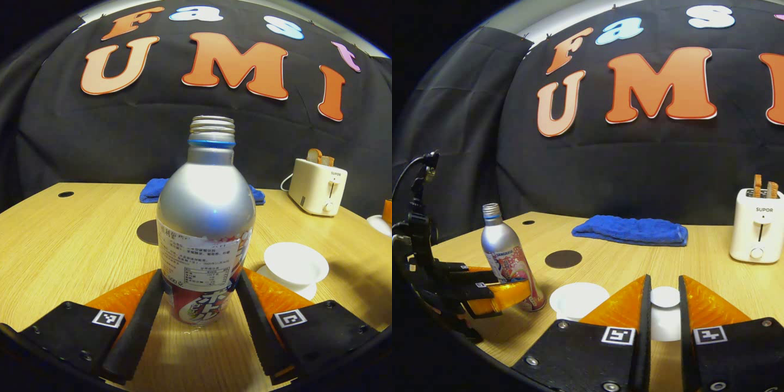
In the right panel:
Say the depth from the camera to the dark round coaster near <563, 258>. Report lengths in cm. 47.5 cm.
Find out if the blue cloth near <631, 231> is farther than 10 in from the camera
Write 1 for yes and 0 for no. 1
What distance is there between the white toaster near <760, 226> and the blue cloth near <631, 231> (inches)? 14.3 in.
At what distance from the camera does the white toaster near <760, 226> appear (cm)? 25.5 cm.
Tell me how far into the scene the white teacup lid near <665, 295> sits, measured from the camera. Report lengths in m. 0.110 m.
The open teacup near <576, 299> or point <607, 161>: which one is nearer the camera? The open teacup near <576, 299>.
